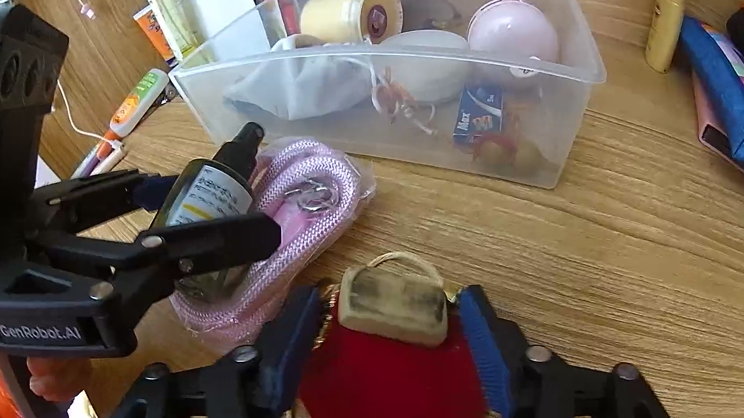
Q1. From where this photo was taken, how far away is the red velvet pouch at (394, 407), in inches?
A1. 4.1

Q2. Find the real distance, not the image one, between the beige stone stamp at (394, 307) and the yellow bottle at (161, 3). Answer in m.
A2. 0.424

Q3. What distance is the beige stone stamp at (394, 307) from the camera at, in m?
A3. 0.112

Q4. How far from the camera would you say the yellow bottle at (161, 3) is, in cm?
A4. 24.3

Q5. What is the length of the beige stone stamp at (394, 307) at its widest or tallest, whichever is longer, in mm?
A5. 41

